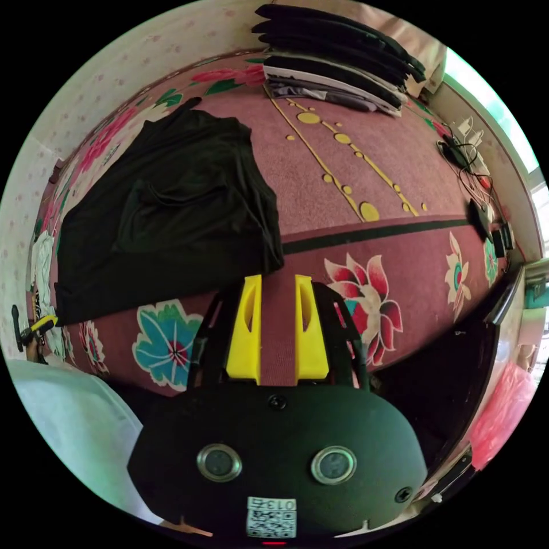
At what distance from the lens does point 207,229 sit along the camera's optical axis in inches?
7.51

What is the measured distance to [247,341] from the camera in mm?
71

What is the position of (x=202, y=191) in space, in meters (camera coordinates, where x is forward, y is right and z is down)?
(0.197, -0.102, -0.117)

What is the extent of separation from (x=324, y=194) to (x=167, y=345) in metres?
0.296

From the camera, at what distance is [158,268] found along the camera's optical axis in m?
0.188

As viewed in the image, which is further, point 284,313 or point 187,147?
point 187,147

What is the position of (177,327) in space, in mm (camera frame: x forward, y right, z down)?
(182, -128, 68)

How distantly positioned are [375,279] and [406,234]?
92 millimetres

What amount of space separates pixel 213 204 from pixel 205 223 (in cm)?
2.9

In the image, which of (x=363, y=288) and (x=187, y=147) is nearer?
(x=363, y=288)

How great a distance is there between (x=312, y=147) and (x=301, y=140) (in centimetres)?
2.4

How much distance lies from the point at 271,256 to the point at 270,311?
64 millimetres

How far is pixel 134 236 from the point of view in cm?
19.4

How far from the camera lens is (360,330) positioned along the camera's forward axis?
0.179 meters

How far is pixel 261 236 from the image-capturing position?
0.187 metres

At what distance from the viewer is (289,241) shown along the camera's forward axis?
18.8cm

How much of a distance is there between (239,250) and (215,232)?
0.041 metres

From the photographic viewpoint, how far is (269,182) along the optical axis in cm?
20.0

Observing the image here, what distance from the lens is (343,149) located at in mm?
204

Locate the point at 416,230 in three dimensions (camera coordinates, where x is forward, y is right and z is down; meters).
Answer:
(0.182, 0.215, -0.068)
